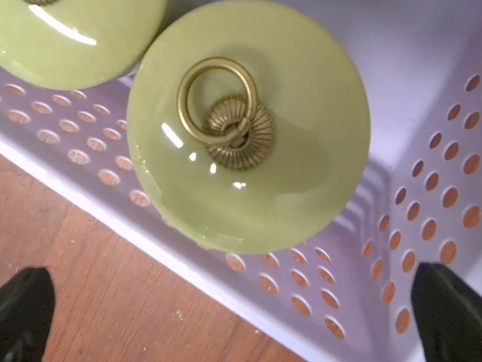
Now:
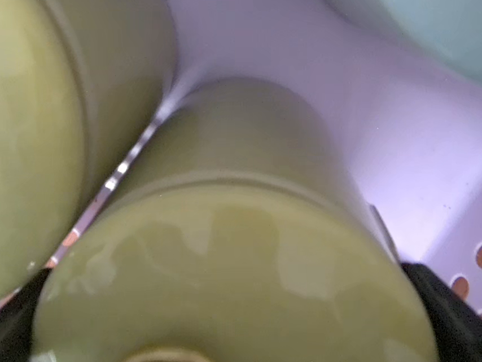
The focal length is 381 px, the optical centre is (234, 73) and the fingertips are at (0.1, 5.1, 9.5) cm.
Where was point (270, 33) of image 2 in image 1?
out of view
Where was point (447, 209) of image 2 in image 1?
[412, 121]
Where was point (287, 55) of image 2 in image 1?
out of view
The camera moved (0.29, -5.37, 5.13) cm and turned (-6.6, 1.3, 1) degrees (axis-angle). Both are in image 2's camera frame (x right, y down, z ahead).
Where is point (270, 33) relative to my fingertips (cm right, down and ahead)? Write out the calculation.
Same point in image 1: out of view, so can't triangulate
Estimated depth ≈ 14.1 cm
Right of the camera = (x − centre x) × depth / focal length = (270 − 234) × 14.1 / 381 = 1.3 cm
Down from the camera = (y − centre y) × depth / focal length = (33 − 73) × 14.1 / 381 = -1.5 cm
From the fingertips = (right, down, depth) − fingertips = (1.3, -1.5, 14.1) − (0.1, 5.1, 9.5) = (1.2, -6.6, 4.6) cm
Would the fingertips close on that exact spot? no
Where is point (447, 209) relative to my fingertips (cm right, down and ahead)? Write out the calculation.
Same point in image 1: (412, 121)
Lens distortion: small
With the camera's turn undone = (412, 121) rotated by (6.6, -1.3, -1) degrees = (401, 74)
Shift in y = 74 − 209 = -135 px
Pixels from centre = 74 − 73 = 1 px
Depth = (focal length × move down − pixels from centre × move ahead) / shift = (381 × (-5.37) − 1 × 5.13) / (-135) = (-2045.97 − 5.13) / (-135) = -2051.1 / (-135) = 15.2 cm
Right of the camera ≈ 8.5 cm
Down from the camera ≈ 5.1 cm
From the fingertips = (right, down, depth) − fingertips = (8.5, 5.1, 15.2) − (0.1, 5.1, 9.5) = (8.4, 0.0, 5.7) cm
Would the fingertips close on that exact spot? no
